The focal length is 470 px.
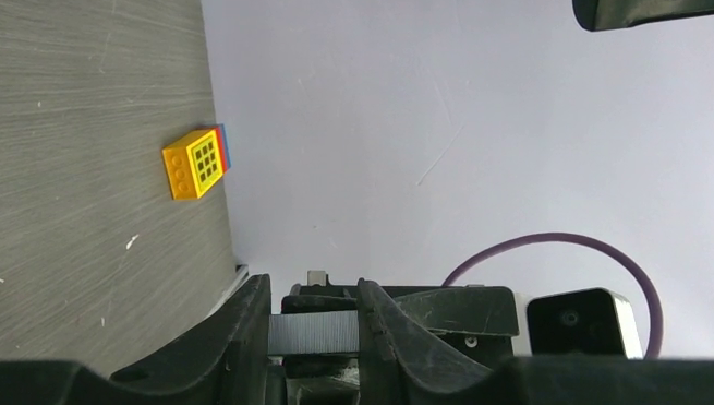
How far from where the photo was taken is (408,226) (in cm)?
77.5

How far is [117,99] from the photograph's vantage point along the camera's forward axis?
45.2 centimetres

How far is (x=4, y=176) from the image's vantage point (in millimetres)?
309

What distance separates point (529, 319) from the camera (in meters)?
0.240

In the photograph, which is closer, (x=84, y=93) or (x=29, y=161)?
(x=29, y=161)

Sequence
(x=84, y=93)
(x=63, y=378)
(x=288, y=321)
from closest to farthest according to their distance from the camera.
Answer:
(x=63, y=378)
(x=288, y=321)
(x=84, y=93)

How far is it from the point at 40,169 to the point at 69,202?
0.126ft

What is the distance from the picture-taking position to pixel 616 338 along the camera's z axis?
0.215m

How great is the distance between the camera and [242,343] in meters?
0.086

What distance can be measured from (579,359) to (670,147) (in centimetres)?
81.1

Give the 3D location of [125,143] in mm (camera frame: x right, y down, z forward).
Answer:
(-236, -60, 465)

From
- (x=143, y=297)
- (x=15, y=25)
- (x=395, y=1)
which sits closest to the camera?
(x=15, y=25)

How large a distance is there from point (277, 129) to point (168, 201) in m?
0.244

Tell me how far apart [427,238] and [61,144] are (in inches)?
21.82

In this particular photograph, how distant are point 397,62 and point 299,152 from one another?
200 mm

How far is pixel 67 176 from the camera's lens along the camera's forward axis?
1.223 feet

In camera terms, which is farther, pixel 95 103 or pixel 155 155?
pixel 155 155

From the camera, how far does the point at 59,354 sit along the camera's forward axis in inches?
13.71

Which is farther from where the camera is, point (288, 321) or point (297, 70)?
point (297, 70)

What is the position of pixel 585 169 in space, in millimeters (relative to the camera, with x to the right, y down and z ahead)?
(339, -48, 733)

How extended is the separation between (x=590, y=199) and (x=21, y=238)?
73.1 cm

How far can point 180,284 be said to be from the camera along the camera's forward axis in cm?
56.6

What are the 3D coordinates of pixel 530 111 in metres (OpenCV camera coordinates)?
(0.252, -0.131, 0.718)
